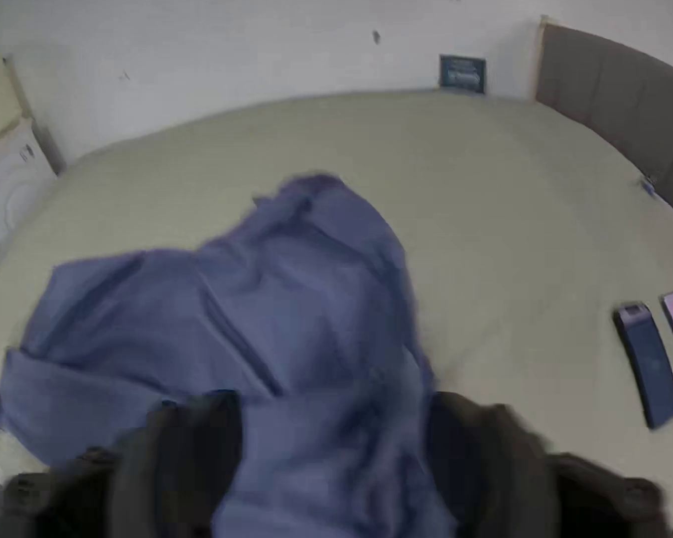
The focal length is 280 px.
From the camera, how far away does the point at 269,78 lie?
0.826 m

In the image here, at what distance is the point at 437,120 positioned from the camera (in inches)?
22.86

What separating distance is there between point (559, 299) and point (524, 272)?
52 mm

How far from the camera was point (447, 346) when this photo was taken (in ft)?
0.790

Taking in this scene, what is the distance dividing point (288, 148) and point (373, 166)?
0.197 metres

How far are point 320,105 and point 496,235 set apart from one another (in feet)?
2.148

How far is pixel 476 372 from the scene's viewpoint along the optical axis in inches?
8.73

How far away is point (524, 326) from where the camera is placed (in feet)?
0.784

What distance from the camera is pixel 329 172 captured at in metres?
0.446

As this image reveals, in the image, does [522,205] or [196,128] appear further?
[196,128]

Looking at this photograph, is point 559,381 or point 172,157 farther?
point 172,157

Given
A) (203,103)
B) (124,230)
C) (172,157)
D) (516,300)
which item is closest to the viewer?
(516,300)

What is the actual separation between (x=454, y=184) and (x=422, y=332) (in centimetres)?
25.4

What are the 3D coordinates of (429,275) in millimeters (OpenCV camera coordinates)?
(100, 7, 292)

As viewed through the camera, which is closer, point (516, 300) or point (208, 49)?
point (516, 300)

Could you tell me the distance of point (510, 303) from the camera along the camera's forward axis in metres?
0.257

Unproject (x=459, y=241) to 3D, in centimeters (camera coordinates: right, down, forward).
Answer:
(14.8, -3.4, 31.9)

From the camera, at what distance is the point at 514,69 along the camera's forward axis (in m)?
0.742

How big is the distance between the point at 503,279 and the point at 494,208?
0.127 metres

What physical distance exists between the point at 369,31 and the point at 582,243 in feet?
2.901

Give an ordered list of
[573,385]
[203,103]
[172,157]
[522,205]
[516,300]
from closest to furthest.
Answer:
[573,385] → [516,300] → [522,205] → [172,157] → [203,103]

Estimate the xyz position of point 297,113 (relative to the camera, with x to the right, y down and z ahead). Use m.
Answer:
(-0.108, -0.431, 0.706)

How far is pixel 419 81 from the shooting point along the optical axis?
0.832 m
